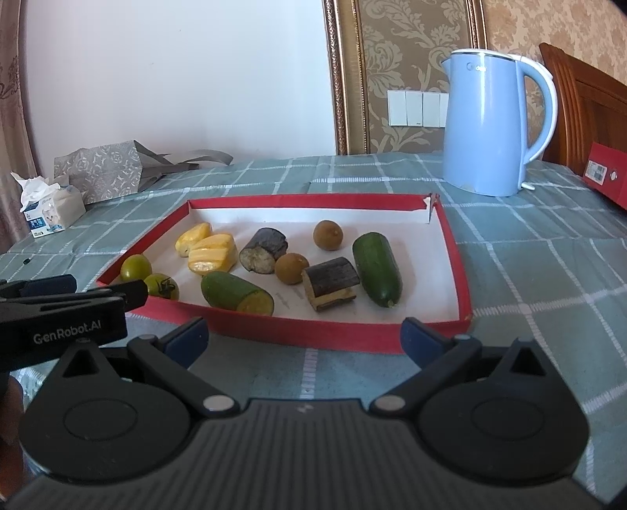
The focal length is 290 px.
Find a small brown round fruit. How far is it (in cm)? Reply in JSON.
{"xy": [288, 268], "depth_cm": 24.4}
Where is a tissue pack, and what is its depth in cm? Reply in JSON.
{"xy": [59, 199], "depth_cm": 43.9}
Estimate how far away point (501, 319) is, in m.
0.187
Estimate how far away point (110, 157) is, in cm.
51.5
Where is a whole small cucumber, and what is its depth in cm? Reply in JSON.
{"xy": [375, 264], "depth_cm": 21.9}
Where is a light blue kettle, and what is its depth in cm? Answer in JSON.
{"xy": [488, 153], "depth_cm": 36.4}
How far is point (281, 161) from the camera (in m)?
0.615
